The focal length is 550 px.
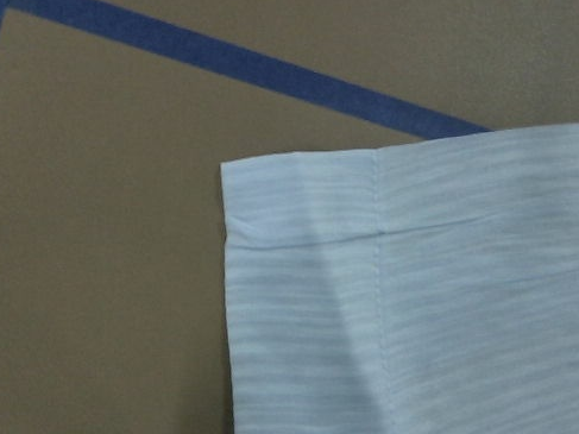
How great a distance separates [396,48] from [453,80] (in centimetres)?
2.2

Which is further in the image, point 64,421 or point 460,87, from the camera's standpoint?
point 460,87

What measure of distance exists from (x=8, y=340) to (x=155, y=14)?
0.325 ft

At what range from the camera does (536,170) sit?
0.607 ft

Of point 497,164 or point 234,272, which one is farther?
point 497,164

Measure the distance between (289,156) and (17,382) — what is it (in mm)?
98

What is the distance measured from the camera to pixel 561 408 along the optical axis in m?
0.181

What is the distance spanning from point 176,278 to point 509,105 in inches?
4.78

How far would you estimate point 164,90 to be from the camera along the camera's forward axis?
0.516 ft

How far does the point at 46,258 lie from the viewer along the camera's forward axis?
14.6cm

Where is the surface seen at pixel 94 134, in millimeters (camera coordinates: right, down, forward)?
(-54, -23, 151)

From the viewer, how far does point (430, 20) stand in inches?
7.12

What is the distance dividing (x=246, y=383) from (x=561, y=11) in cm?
16.1

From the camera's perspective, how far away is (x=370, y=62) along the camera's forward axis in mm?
175

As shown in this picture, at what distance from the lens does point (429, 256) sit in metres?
0.173

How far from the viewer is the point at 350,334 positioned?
0.164 meters

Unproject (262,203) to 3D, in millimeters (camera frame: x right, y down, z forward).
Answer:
(-8, -4, 161)

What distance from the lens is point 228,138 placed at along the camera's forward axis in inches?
6.36

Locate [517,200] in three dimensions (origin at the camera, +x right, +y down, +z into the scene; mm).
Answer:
(73, -5, 183)

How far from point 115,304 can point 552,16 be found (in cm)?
17.0

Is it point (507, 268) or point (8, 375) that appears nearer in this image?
point (8, 375)
